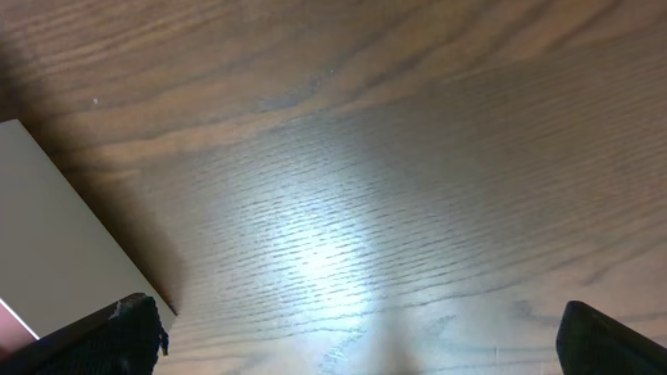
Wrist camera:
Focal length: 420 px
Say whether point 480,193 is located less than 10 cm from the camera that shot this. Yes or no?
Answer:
No.
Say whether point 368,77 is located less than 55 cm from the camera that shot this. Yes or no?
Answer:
Yes.
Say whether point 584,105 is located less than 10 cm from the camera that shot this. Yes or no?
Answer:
No.
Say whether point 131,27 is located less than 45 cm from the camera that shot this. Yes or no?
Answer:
Yes.
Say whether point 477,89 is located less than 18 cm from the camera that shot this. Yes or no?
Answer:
No.
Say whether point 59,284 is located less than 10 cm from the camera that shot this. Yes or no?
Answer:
No.
